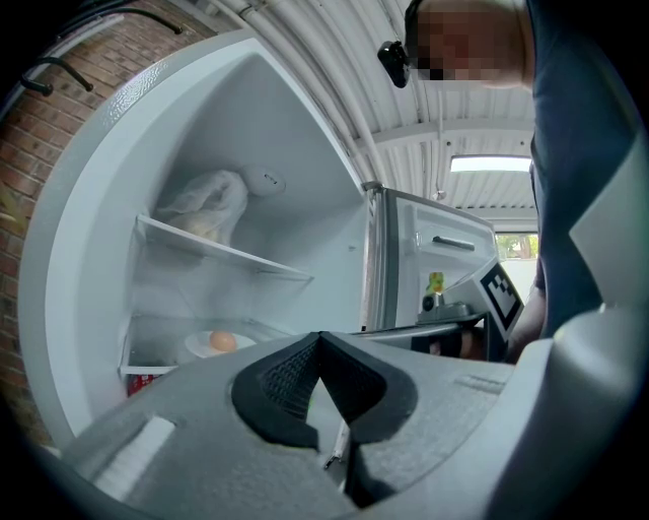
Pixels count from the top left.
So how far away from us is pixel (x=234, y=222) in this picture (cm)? About 35.7 centimetres
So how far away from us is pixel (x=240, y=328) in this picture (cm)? About 48.3 centimetres
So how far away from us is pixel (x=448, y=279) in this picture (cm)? About 32.2 centimetres
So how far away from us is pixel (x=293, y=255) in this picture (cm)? About 51.2 centimetres
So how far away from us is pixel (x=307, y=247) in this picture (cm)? About 49.2 centimetres
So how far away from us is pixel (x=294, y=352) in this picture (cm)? About 7.8 centimetres
